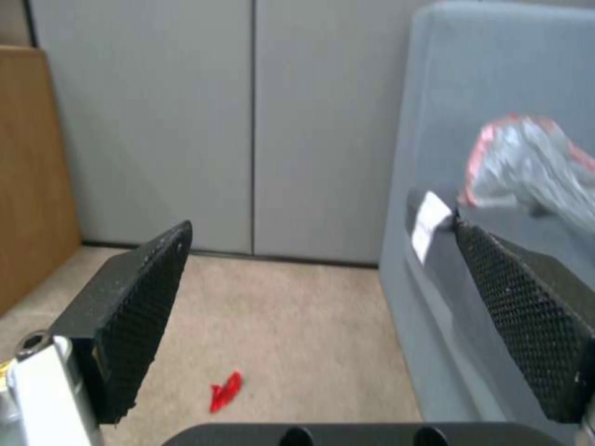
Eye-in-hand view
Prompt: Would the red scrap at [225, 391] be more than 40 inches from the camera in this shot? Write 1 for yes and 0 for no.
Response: 0

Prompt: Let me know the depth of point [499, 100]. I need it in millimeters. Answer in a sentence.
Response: Seen from the camera, point [499, 100] lies at a depth of 668 millimeters.

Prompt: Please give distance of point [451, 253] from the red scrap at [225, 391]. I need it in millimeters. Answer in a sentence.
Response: The vector from point [451, 253] to the red scrap at [225, 391] has a length of 479 millimeters.

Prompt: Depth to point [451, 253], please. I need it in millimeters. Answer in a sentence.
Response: Point [451, 253] lies at roughly 467 millimeters from the camera.

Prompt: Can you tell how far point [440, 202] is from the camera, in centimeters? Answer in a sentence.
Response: The distance from the camera to point [440, 202] is 53.3 centimeters.

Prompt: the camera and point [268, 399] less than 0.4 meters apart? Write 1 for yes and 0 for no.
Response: 0

